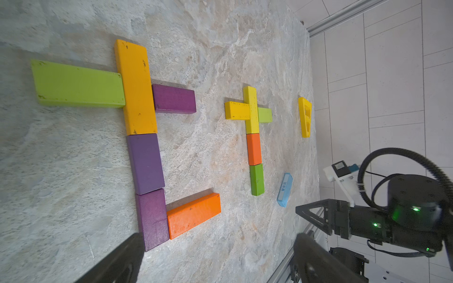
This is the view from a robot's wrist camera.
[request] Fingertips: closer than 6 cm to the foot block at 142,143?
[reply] No
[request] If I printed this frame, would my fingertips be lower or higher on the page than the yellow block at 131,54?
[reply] The fingertips are lower in the frame.
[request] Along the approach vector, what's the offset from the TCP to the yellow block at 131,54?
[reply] That'd be 126 mm.
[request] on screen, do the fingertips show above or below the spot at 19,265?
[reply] The fingertips appear above the spot at 19,265 in the image.
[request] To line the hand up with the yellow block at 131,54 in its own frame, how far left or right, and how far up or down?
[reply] Go 92 mm left and 95 mm up.
